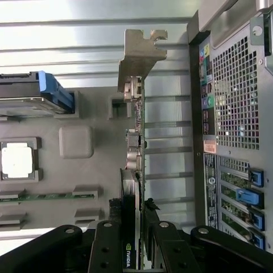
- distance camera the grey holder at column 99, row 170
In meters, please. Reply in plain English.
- Seen from the camera, the grey holder at column 99, row 170 lies at a depth of 0.334 m.
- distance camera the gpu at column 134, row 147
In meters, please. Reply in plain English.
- Seen from the camera, the gpu at column 134, row 147 lies at a depth of 0.148 m.
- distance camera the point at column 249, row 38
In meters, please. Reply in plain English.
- Seen from the camera, the point at column 249, row 38 lies at a depth of 0.221 m.
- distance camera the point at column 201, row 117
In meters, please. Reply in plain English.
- Seen from the camera, the point at column 201, row 117 lies at a depth of 0.338 m.
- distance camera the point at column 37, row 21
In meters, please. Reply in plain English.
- Seen from the camera, the point at column 37, row 21 lies at a depth of 0.327 m.
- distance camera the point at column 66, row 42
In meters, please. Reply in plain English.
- Seen from the camera, the point at column 66, row 42 lies at a depth of 0.332 m.
